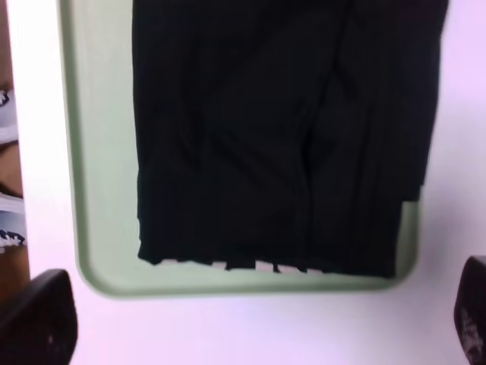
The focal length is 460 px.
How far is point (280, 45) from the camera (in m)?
0.34
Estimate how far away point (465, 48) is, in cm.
35.8
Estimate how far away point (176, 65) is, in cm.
33.9
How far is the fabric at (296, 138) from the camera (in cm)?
35.8
